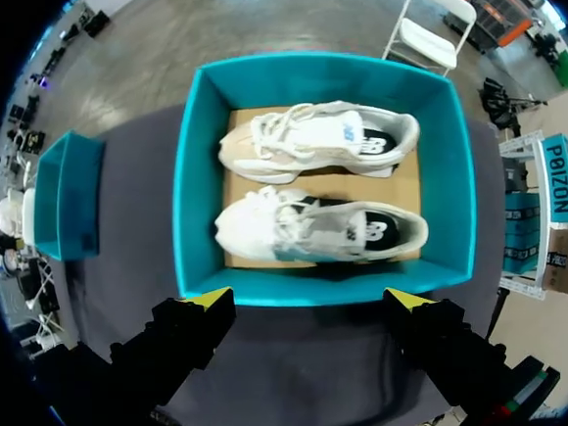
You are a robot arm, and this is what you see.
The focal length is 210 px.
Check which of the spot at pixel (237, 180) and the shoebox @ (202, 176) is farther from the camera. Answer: spot at pixel (237, 180)
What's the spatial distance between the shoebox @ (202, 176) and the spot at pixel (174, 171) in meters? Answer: 0.146
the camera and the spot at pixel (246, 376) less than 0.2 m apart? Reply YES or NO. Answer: NO
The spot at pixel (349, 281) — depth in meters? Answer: 0.246
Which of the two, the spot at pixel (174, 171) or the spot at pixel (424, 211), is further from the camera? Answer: spot at pixel (174, 171)
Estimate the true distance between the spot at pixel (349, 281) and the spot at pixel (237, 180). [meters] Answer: 0.238
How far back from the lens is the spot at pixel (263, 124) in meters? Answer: 0.254
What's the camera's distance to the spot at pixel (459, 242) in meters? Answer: 0.207
